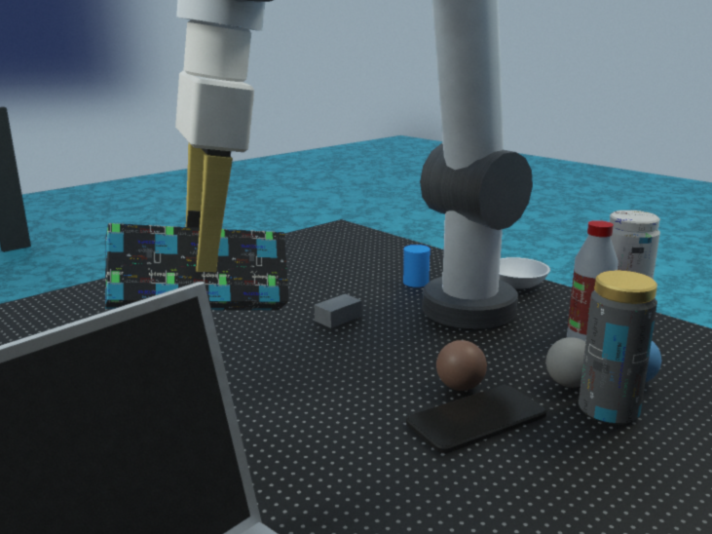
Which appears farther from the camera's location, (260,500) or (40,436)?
(260,500)

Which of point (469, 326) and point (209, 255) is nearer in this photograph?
point (209, 255)

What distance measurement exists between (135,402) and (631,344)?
0.469 m

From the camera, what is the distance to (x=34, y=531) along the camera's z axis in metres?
0.435

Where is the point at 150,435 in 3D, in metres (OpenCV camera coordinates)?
(-0.148, 0.121, 0.494)

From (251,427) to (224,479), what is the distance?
7.01 inches

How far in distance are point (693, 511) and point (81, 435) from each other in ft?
1.642

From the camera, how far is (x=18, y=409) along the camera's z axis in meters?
0.431

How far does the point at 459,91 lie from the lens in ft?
2.787

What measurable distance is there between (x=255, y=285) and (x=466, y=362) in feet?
0.801

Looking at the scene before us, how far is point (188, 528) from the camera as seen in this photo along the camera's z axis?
1.688ft

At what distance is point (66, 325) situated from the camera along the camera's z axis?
0.455 meters

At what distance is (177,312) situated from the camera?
20.18 inches

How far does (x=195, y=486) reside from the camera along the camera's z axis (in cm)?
52.0

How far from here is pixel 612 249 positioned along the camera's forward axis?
859 millimetres

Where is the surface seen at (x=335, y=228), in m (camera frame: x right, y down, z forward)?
(-0.042, -0.079, 1.409)
